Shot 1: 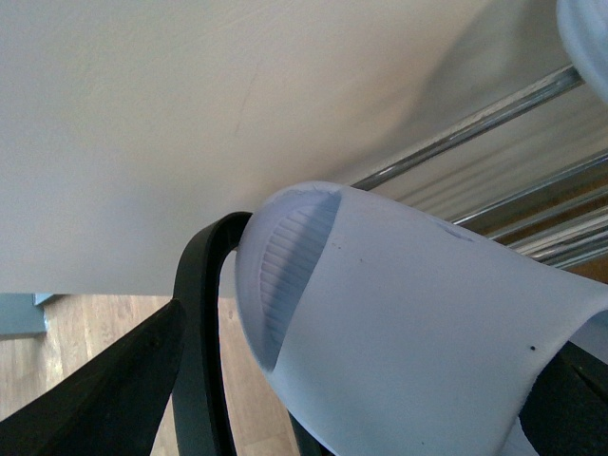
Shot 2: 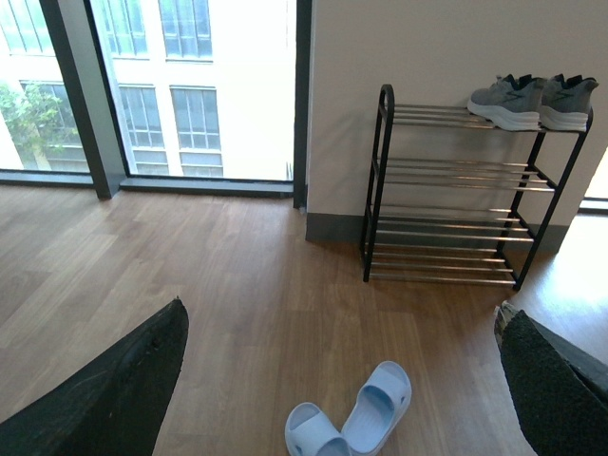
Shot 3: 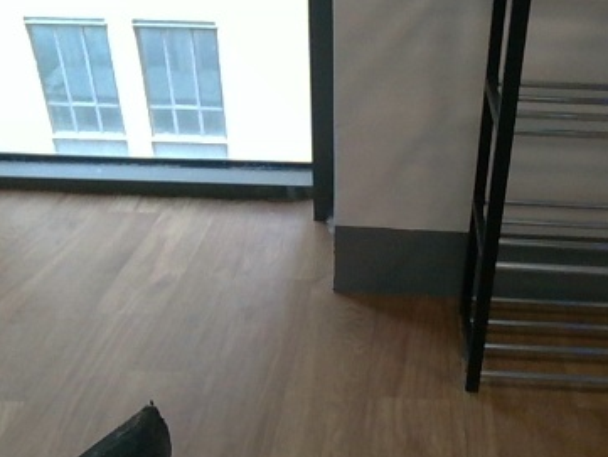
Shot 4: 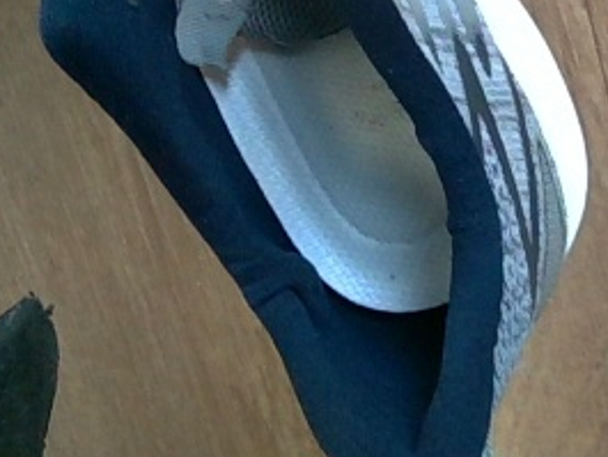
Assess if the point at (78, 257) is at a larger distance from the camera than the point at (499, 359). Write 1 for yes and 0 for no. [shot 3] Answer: 1
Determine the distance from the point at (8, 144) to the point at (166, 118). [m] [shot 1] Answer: 0.060m
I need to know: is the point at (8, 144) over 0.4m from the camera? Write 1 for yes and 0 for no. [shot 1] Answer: 0
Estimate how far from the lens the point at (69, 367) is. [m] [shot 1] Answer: 1.004m
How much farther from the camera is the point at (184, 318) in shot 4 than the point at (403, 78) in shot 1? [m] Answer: 0.106m
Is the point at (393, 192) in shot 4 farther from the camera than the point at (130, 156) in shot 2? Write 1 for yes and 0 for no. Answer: 0
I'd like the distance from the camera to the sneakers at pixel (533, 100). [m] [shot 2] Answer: 0.791m
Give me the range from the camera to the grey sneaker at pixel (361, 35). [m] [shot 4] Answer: 0.145m
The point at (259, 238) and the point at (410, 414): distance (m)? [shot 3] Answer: 0.547m
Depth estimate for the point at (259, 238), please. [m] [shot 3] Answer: 1.268m
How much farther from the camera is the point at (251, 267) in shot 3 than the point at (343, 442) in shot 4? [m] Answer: 1.016m
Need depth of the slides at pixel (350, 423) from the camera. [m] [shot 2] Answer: 0.686m
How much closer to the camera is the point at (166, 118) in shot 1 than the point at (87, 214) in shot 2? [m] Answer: 1.290m
